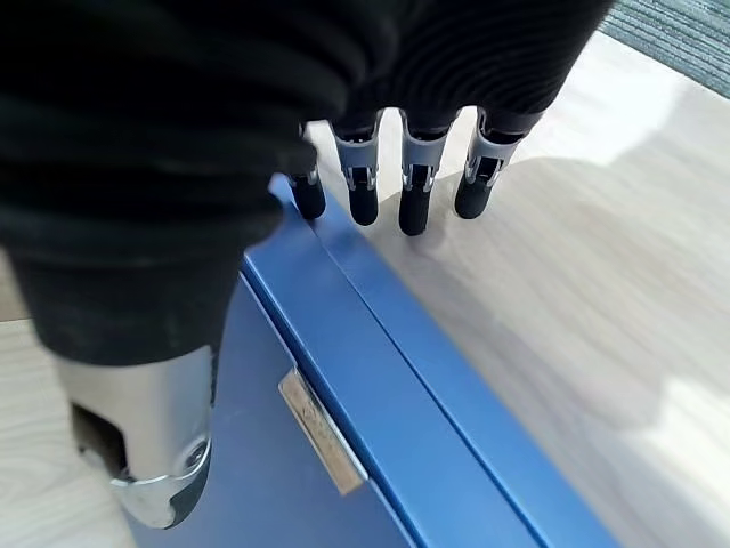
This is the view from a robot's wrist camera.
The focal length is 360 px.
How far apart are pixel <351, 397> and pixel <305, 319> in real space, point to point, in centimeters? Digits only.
3.1
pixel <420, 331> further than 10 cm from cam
yep
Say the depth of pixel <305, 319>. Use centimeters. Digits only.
12.4
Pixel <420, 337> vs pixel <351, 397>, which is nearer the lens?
pixel <351, 397>
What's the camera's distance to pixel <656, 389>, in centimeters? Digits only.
13.8
